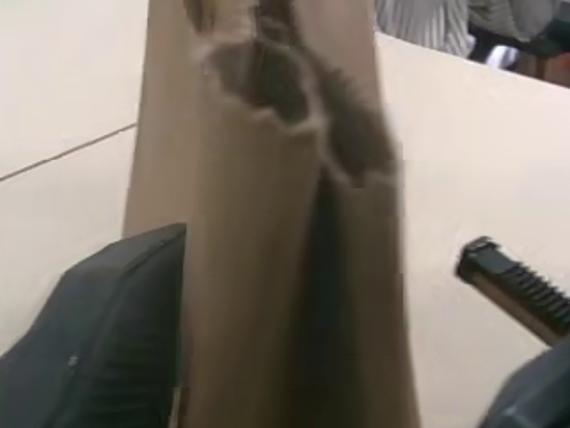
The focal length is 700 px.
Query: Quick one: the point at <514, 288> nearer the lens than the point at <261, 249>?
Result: no
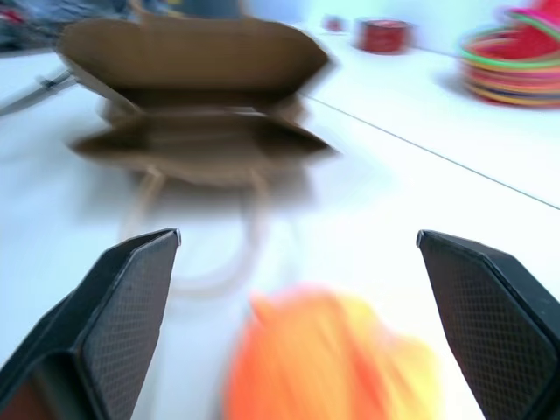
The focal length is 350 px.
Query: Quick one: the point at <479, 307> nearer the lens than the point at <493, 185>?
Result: yes
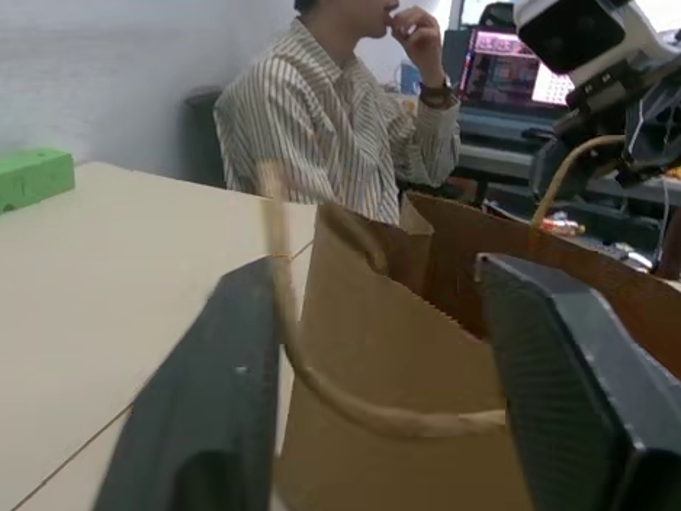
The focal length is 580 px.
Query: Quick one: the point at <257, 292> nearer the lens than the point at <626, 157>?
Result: yes
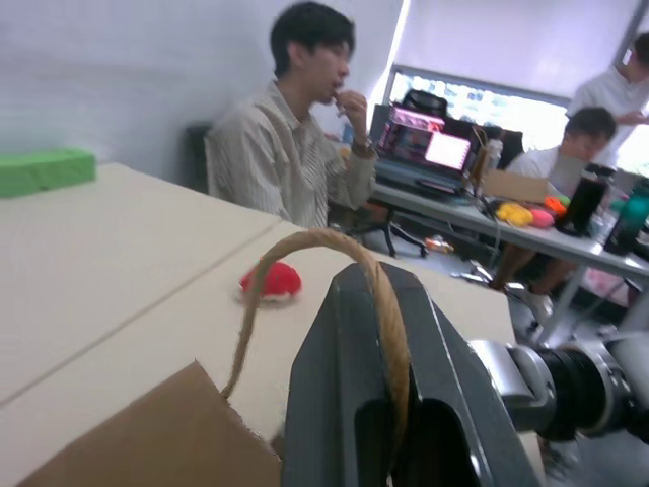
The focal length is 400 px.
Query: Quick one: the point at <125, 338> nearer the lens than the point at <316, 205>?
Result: yes
